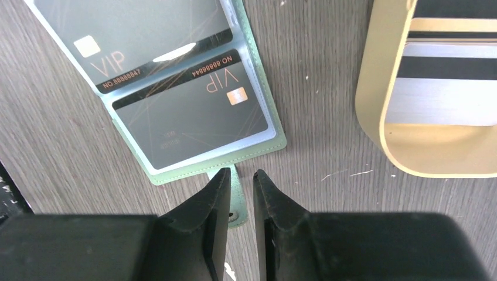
Input: The black VIP card near 196,112 less wide than 3.6 in? (Y/N)
Output: Y
Input: wondering how long the black VIP card near 196,112 is
Roughly is fine.
Output: about 3 in
Input: What depth does the camera see the black VIP card near 196,112 at? Roughly is fine.
Output: about 6 in
Input: Can you tell how far the card holder near 183,93 is from the camera? Roughly is fine.
Output: about 6 in
